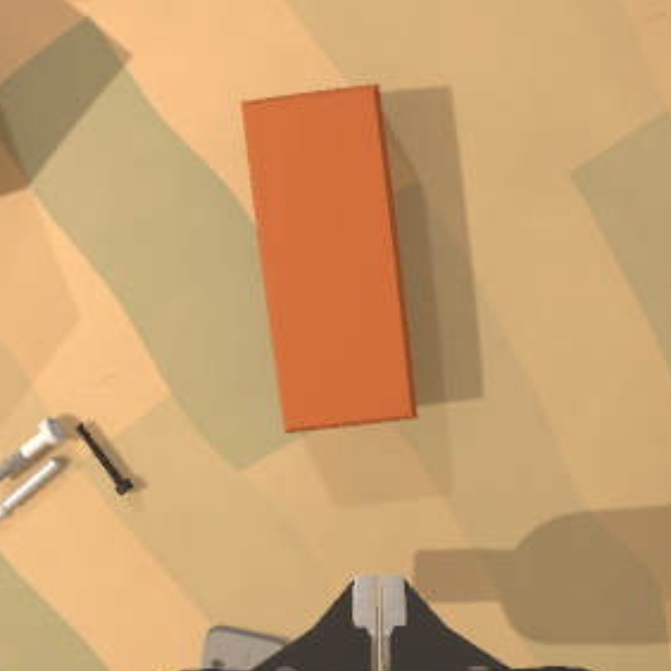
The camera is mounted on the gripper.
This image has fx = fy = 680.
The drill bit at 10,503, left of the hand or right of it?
left

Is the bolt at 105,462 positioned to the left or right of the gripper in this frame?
left

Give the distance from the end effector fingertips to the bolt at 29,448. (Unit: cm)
10

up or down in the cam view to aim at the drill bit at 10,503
up

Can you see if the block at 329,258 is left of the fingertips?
Yes.

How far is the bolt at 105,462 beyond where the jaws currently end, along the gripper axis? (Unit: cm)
1

